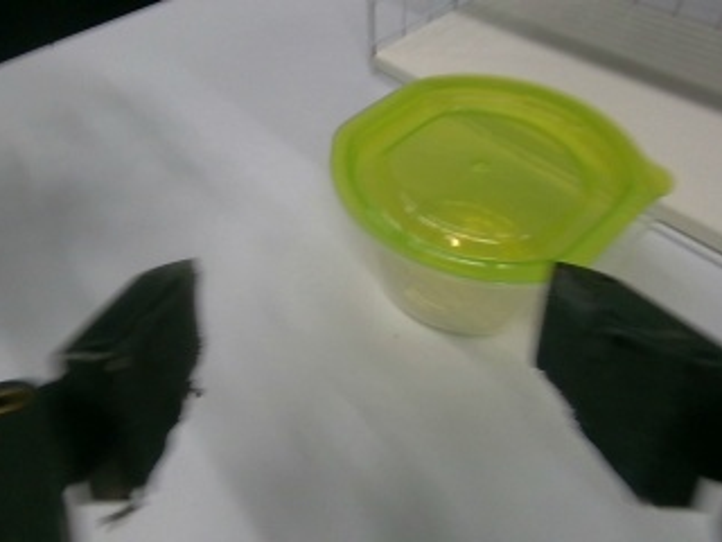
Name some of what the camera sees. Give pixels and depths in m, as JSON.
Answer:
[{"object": "low board", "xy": [630, 80], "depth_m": 0.285}, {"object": "tub", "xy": [483, 190], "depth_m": 0.179}]

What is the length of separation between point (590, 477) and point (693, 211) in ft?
0.421

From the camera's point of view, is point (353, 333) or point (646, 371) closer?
point (646, 371)

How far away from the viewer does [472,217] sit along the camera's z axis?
0.557 feet

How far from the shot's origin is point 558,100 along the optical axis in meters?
0.198

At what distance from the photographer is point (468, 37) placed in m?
0.322

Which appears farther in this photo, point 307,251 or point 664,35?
point 664,35

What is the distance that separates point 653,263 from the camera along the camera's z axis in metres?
0.226

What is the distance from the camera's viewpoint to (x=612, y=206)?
0.531 ft

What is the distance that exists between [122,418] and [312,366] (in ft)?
0.448

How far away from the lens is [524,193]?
17.7cm

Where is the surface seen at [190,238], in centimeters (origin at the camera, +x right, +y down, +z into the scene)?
(-8.7, -1.7, 24.3)

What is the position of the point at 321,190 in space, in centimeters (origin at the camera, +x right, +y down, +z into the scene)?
(-2.2, -4.3, 26.1)

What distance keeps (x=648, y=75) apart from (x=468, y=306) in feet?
0.606

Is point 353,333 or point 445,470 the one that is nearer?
point 445,470

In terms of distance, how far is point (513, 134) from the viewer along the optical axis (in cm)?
19.6

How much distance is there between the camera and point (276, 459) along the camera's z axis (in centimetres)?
17.6

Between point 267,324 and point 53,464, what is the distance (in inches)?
6.20
